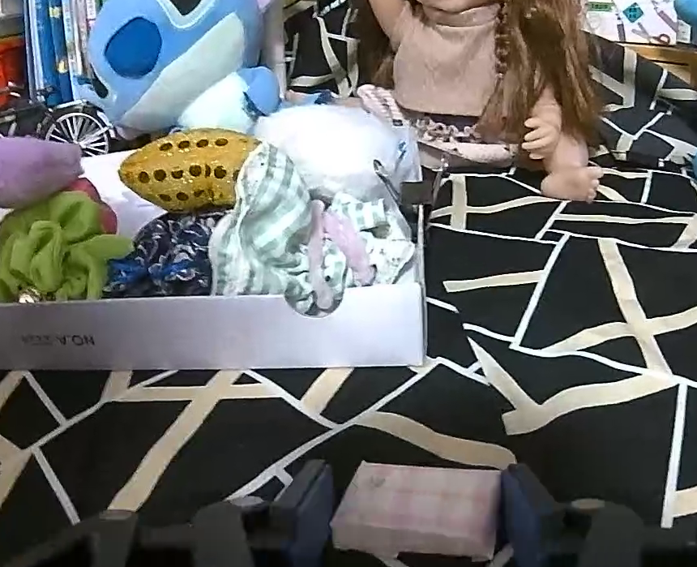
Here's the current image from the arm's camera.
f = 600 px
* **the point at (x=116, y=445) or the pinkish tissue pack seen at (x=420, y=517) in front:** the pinkish tissue pack seen at (x=420, y=517)
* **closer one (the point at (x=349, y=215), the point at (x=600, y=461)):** the point at (x=600, y=461)
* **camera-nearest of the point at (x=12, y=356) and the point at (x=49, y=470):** the point at (x=49, y=470)
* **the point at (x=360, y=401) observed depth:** 8.2 inches
